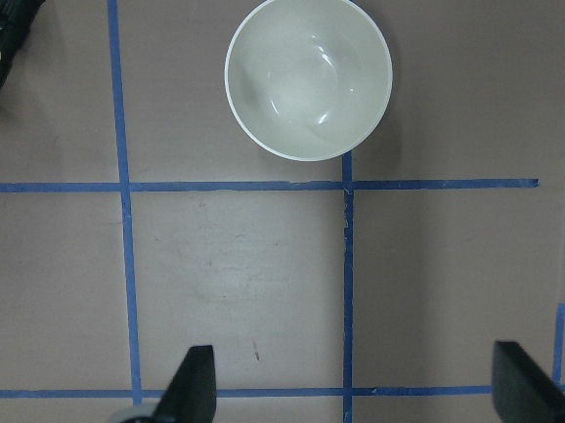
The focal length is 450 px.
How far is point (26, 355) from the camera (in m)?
0.513
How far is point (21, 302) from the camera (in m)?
0.504
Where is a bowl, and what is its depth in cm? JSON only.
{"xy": [309, 75], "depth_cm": 47.6}
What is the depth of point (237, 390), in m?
0.521
